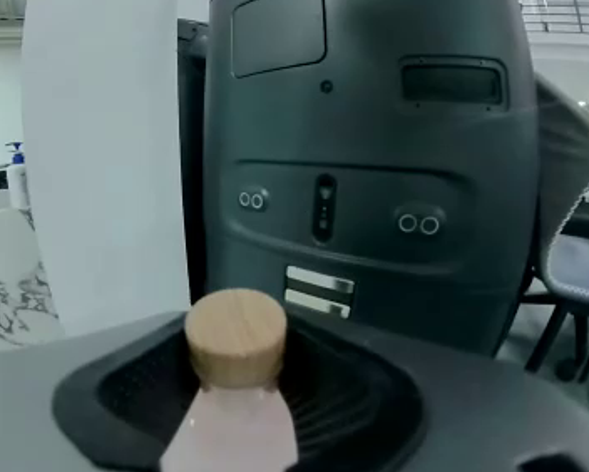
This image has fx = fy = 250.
- How distant is the spot at pixel (377, 37) from the big black machine at (373, 84)?
a) 5.6 cm
b) 12.1 cm
- a
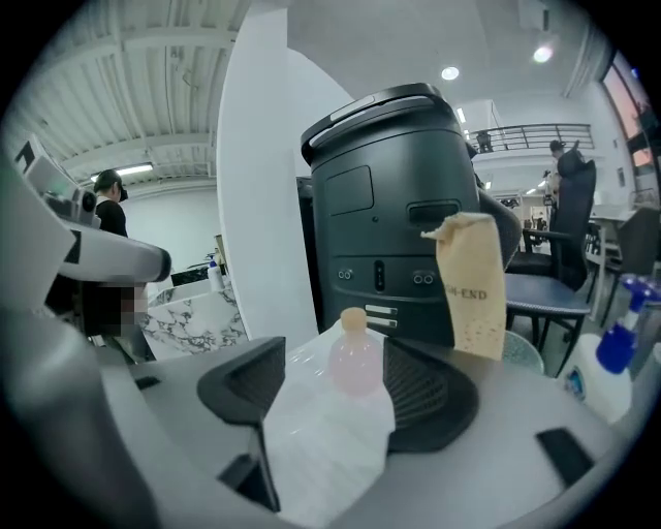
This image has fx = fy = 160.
- How distant is the tan cap at (353, 319) from the tan paper cup at (468, 285)?
a) 12.7 cm
b) 19.7 cm
c) 47.4 cm
d) 30.6 cm
- a
